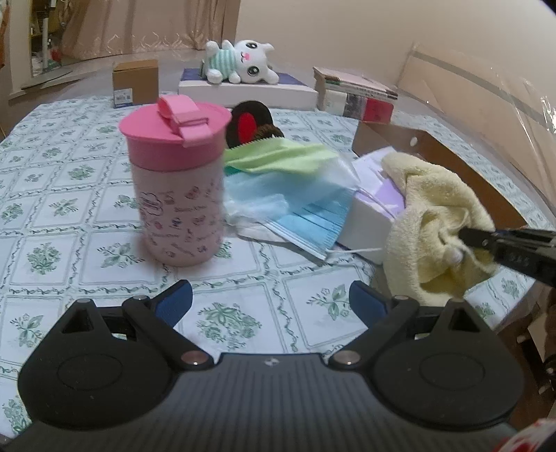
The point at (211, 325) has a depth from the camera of 8 inches.
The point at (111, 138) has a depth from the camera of 16 inches.
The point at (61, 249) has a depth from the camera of 8 inches.
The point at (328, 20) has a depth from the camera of 46 inches.
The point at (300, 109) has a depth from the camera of 25 inches.
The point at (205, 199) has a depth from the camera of 8 inches.
